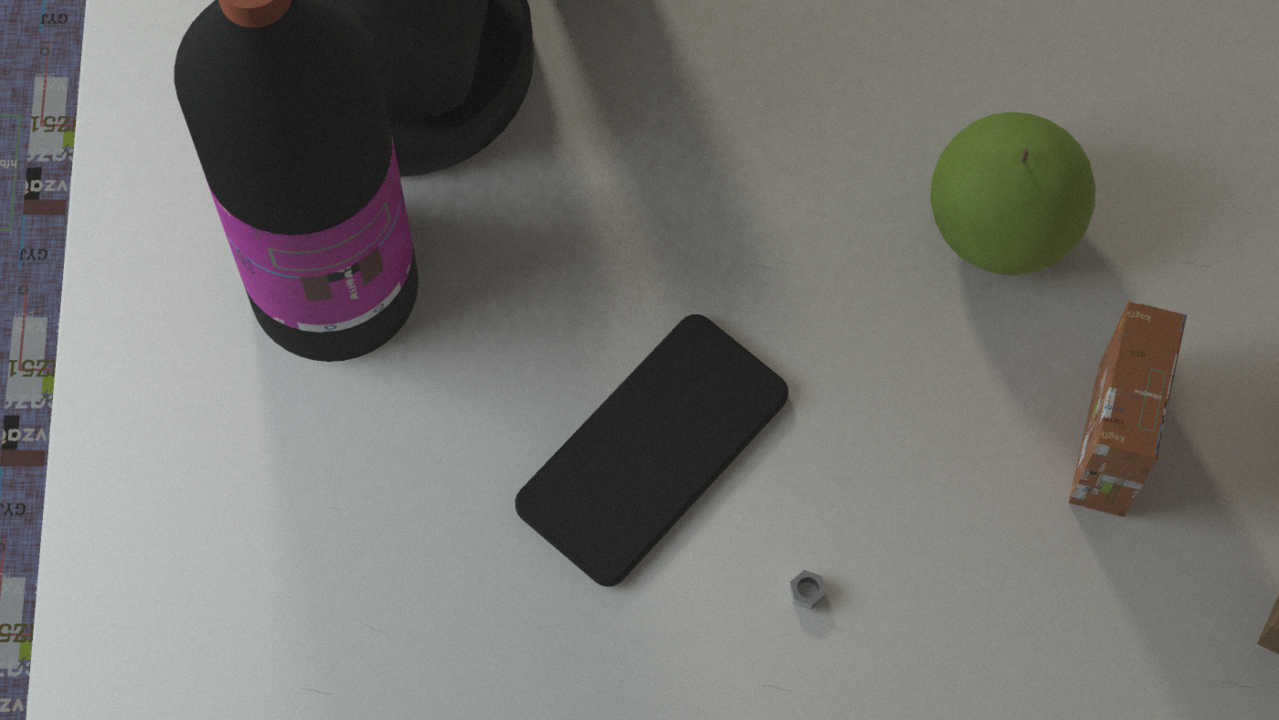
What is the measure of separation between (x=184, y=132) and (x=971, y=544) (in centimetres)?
46.8

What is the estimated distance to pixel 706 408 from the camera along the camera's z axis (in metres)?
1.287

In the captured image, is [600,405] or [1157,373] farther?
[600,405]

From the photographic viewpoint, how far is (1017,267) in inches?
50.48

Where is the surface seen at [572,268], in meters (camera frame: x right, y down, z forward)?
(-0.035, -0.048, 1.325)

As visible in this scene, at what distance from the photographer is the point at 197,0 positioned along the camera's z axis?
54.48 inches

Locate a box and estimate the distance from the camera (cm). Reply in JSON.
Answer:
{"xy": [1127, 408], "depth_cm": 120.5}

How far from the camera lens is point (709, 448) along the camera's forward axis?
127.9cm

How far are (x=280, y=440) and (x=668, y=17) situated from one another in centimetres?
31.4

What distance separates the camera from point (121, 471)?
1.283 metres

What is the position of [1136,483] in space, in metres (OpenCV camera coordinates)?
(0.240, 0.060, 1.229)

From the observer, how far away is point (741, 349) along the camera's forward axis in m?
1.299

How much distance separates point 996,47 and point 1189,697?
36.7 cm

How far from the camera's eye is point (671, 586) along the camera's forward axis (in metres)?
1.261

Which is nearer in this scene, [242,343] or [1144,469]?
[1144,469]

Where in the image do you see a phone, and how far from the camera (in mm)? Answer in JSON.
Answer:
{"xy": [651, 450], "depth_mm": 1279}

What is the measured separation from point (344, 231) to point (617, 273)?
0.196 meters

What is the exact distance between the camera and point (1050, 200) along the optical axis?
1261mm
